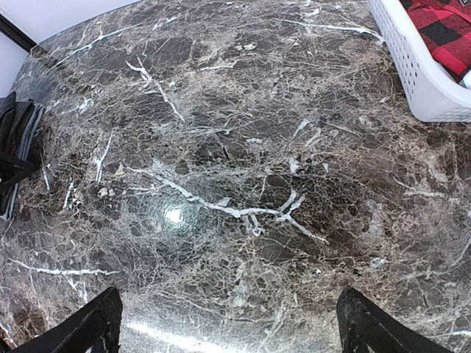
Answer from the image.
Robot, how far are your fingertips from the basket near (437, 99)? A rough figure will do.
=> 21 cm from the fingertips.
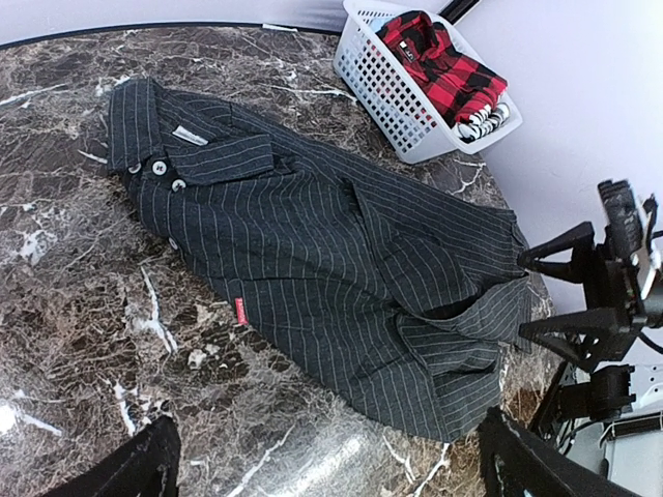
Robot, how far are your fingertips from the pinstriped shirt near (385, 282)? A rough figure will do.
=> 25 cm from the fingertips.
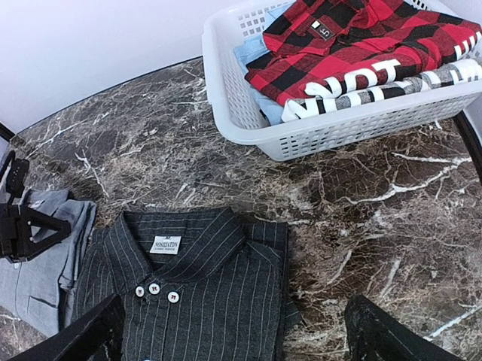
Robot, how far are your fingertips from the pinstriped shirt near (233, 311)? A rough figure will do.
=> 15 cm from the fingertips.
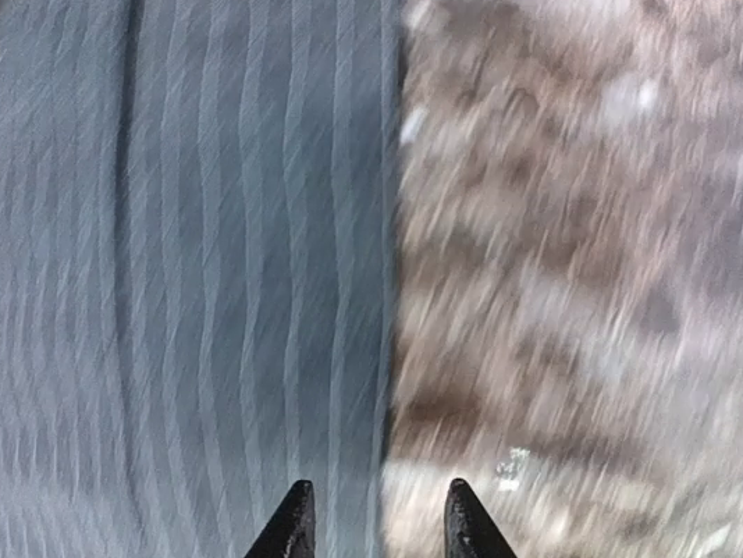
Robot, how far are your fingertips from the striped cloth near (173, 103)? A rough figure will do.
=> 11 cm from the fingertips.
